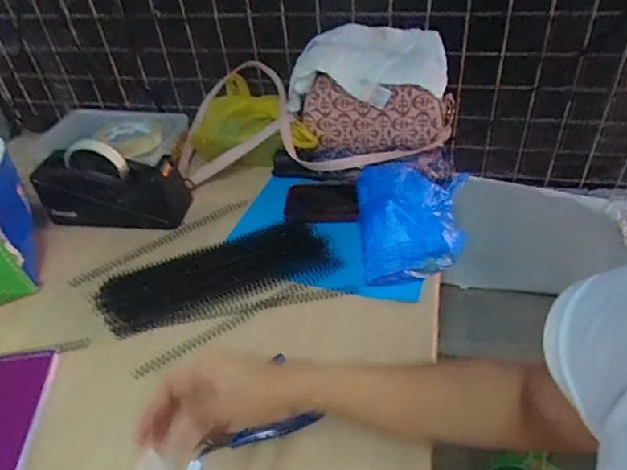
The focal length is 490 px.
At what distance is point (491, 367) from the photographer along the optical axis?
1.427 ft

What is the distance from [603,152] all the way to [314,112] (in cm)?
55.8

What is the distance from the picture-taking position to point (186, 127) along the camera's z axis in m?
0.95

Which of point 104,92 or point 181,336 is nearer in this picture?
point 181,336

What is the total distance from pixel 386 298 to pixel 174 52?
24.61 inches

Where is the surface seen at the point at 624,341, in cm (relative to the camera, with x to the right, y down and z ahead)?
(15.8, 5.4, 25.0)

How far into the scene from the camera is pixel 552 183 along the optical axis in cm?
93.7

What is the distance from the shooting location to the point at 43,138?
0.97 m

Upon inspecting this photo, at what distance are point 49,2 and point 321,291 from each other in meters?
0.76

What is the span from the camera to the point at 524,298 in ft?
3.60

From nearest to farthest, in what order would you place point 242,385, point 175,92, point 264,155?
point 242,385
point 264,155
point 175,92

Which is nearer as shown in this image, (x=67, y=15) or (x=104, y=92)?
(x=67, y=15)

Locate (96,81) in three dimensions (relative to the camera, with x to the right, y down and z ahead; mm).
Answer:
(-443, -313, 1006)

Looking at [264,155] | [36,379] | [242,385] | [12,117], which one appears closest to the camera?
[242,385]

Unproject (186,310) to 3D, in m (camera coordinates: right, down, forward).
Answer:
(-0.163, 0.097, 0.633)

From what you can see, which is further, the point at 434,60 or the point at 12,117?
the point at 12,117

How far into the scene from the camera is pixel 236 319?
1.999ft

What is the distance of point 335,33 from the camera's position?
2.552 feet

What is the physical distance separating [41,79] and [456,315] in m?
1.04

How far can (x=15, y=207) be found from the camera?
2.223 ft

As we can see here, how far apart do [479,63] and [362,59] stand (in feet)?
0.69

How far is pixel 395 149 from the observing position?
81.6cm

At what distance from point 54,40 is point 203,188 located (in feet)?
1.47
